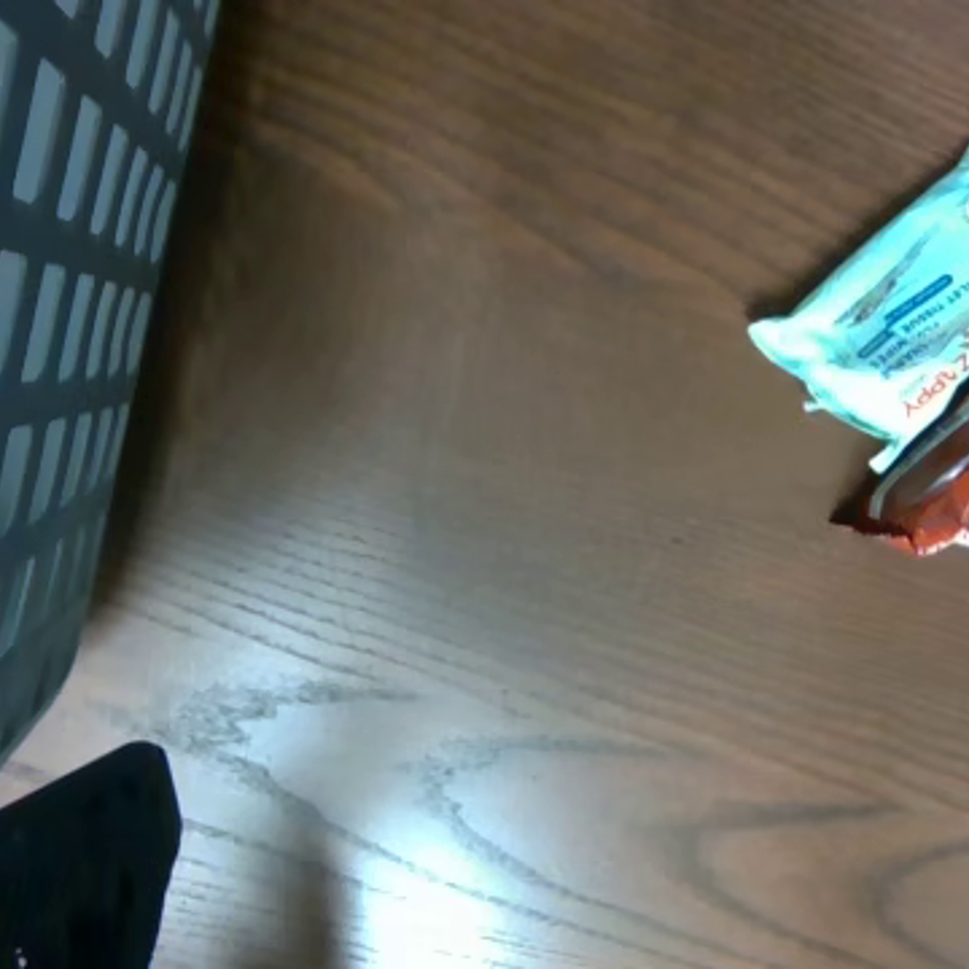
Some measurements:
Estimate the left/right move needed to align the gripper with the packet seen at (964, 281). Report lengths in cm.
14.8 centimetres to the right.
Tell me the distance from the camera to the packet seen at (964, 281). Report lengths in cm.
Approximately 33.8 centimetres.
